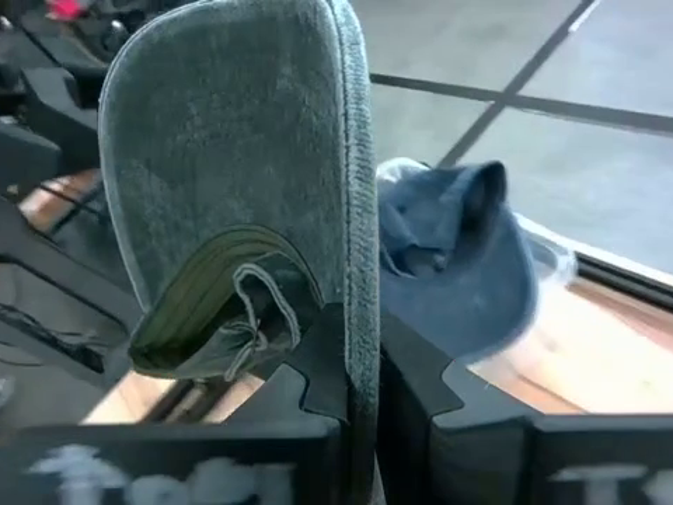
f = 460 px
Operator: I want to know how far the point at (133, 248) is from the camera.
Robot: About 0.6ft from the camera.
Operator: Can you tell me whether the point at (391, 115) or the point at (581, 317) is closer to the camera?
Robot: The point at (581, 317) is nearer the lens.
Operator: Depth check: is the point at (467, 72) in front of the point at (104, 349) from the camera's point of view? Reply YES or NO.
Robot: NO
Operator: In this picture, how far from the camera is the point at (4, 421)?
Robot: Around 6.1ft.
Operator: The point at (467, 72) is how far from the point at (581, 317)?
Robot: That's roughly 6.9ft.
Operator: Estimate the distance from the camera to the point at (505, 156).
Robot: 6.1ft, roughly.
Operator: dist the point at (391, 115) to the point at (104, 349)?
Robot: About 5.7ft.
